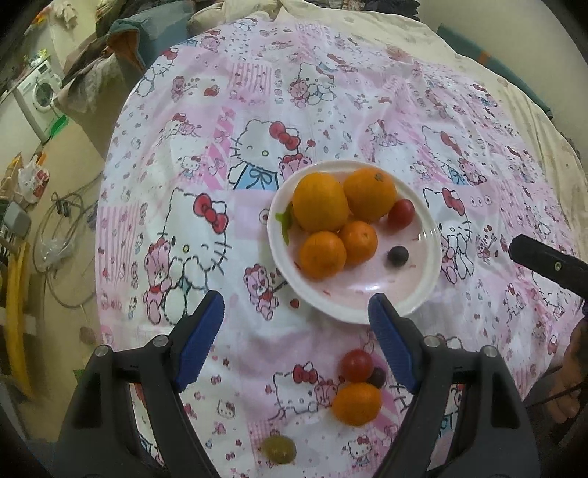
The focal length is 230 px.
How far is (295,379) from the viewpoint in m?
0.176

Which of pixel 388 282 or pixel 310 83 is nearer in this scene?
pixel 388 282

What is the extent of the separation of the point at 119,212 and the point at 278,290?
0.768 feet

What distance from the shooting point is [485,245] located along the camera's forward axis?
0.257 m

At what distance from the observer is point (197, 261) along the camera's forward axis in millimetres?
188

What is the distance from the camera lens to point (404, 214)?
241 mm

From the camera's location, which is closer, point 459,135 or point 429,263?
point 429,263

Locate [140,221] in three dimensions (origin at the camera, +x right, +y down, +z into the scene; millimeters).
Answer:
(-179, -16, 217)

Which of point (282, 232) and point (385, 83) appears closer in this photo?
point (282, 232)

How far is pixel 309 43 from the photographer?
411mm

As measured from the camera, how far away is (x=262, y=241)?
226 millimetres

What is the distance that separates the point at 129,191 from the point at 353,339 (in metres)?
0.327

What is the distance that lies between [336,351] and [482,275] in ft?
0.777

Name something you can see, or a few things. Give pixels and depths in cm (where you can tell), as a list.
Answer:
- green grape (278, 448)
- cherry tomato (400, 213): 24.2 cm
- washing machine (36, 92)
- white plate (422, 294): 19.8 cm
- dark grape (397, 256): 23.0 cm

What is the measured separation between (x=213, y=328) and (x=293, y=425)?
0.145 meters

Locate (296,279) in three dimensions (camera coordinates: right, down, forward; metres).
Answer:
(0.001, 0.039, 0.199)

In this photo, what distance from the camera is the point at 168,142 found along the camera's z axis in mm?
245

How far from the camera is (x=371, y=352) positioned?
194 mm
